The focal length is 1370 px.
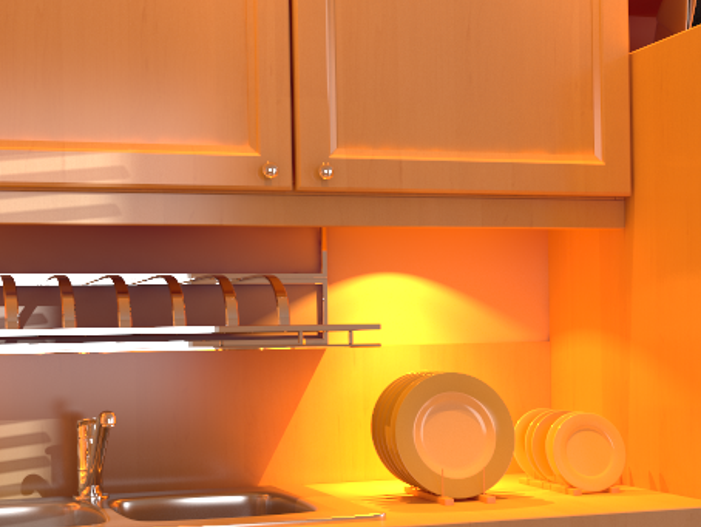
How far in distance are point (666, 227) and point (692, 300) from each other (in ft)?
0.47

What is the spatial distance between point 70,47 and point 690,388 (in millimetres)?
1097

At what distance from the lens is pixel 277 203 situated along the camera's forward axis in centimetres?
218

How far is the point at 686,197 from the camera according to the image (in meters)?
2.19

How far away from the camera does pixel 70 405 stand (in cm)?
235

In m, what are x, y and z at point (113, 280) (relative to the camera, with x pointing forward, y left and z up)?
(2.15, 0.37, -0.03)

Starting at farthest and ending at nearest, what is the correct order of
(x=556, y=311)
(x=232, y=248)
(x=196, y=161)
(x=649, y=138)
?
(x=556, y=311)
(x=232, y=248)
(x=649, y=138)
(x=196, y=161)

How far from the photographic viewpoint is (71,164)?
2.05m

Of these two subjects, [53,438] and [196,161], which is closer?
[196,161]

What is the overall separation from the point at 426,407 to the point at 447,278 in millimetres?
446

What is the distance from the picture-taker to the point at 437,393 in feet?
7.22

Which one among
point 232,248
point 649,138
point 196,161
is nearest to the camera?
point 196,161

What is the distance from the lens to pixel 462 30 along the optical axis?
7.46 ft

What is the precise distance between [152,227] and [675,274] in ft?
2.95

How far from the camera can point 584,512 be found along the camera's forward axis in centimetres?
201

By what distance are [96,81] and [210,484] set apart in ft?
2.49

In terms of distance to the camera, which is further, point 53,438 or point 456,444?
point 53,438

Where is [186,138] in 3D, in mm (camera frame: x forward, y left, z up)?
(2120, 252, 191)

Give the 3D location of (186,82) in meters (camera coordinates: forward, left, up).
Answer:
(2.12, 0.25, 0.28)

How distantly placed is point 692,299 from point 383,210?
51 centimetres

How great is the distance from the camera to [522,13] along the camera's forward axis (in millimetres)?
2309

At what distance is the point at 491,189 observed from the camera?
2.26m
